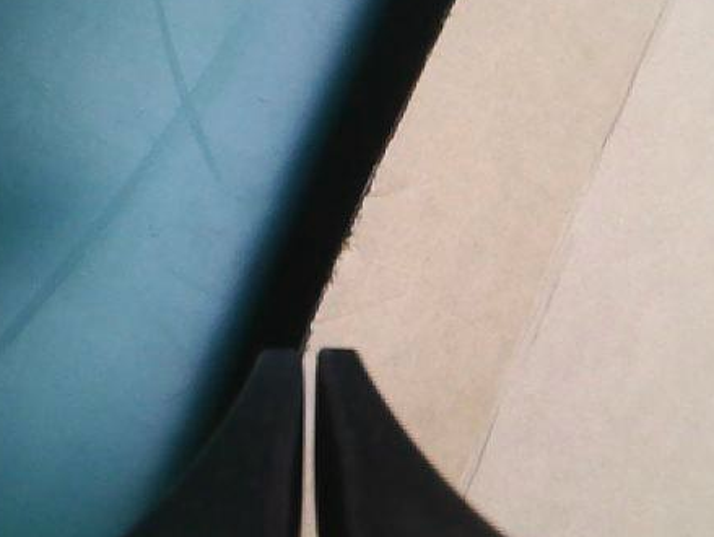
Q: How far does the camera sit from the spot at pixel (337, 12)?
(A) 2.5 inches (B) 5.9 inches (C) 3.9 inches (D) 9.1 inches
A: (D)
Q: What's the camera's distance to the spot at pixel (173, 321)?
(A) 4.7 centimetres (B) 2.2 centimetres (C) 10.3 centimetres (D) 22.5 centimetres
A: (D)
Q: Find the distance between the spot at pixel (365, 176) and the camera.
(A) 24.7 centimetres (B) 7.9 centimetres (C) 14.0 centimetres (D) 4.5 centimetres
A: (A)
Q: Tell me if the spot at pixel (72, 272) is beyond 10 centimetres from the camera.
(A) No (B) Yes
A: (B)
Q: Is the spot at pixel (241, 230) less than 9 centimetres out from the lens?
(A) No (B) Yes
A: (A)
